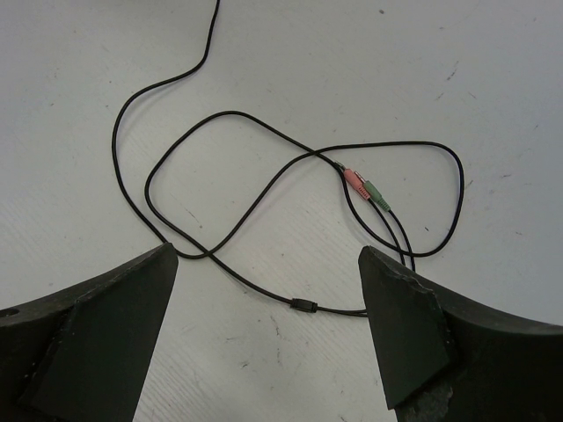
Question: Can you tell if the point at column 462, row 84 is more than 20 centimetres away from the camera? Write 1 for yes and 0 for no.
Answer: 1

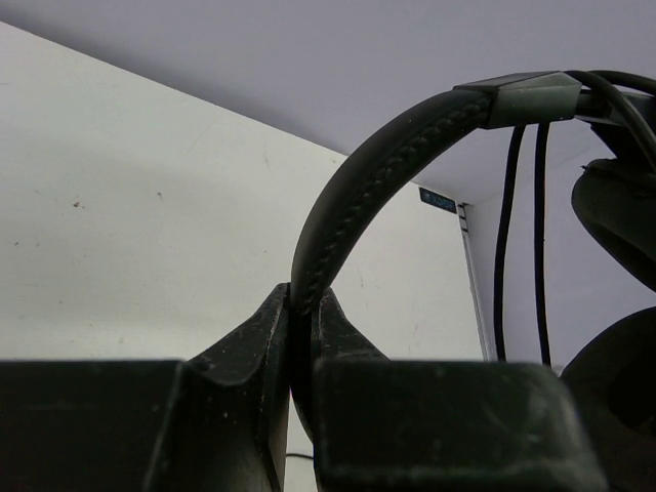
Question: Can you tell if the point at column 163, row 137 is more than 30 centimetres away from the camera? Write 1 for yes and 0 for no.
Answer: 1

